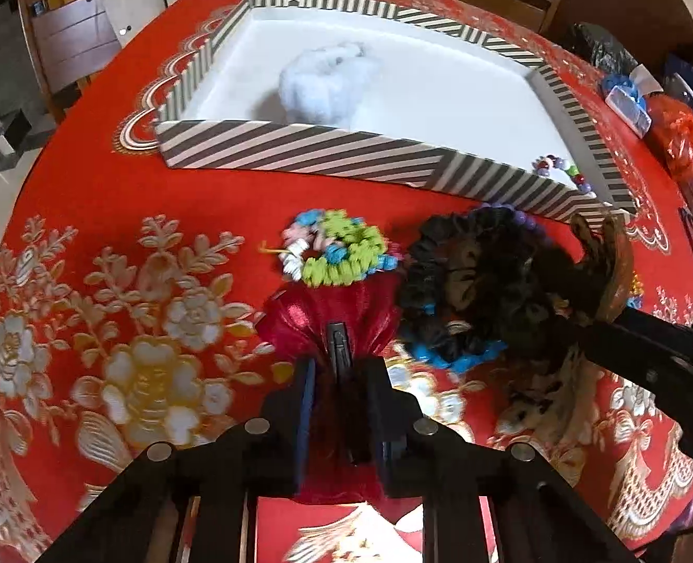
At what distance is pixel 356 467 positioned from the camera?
9.7 centimetres

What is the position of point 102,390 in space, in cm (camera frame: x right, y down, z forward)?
(-10.9, 4.8, 10.8)

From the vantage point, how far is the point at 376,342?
0.124 meters

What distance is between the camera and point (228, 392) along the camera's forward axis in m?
0.120

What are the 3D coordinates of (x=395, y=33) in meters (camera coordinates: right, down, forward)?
(0.052, -0.254, 0.254)

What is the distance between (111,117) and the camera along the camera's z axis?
167 mm

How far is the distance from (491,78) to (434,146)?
8.32 inches

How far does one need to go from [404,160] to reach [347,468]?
138mm

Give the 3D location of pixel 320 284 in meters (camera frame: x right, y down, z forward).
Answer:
(-0.011, 0.001, 0.130)

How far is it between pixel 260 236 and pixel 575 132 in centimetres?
30.0

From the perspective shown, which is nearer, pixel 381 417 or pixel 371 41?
pixel 381 417

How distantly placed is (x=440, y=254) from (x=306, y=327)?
62 millimetres

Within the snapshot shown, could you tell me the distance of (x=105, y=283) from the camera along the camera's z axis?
12.6cm

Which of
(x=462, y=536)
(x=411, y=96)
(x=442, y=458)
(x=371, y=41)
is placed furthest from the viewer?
(x=371, y=41)

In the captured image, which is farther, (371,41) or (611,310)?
(371,41)

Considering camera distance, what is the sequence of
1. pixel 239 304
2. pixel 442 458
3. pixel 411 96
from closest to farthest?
pixel 442 458, pixel 239 304, pixel 411 96

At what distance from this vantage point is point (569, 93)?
228 mm

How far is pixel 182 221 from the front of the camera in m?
0.145

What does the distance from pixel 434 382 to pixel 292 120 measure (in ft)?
0.479

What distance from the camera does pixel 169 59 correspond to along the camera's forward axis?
201 mm

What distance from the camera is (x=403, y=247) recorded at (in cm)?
15.9
